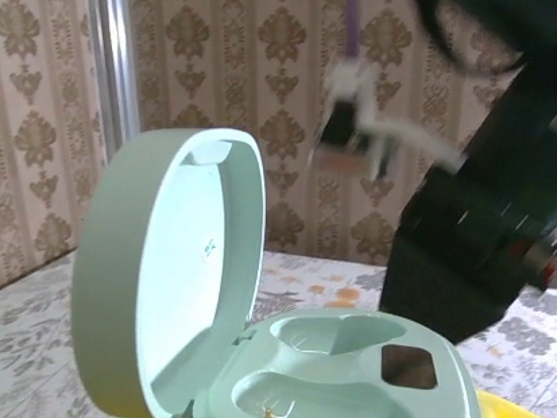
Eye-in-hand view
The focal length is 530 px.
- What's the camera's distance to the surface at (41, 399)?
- about 45.6cm
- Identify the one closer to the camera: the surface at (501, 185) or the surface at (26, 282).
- the surface at (501, 185)
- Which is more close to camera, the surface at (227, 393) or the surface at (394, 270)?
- the surface at (227, 393)
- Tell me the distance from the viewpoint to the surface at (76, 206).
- about 78.5cm
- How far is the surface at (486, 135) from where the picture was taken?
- about 22.8cm
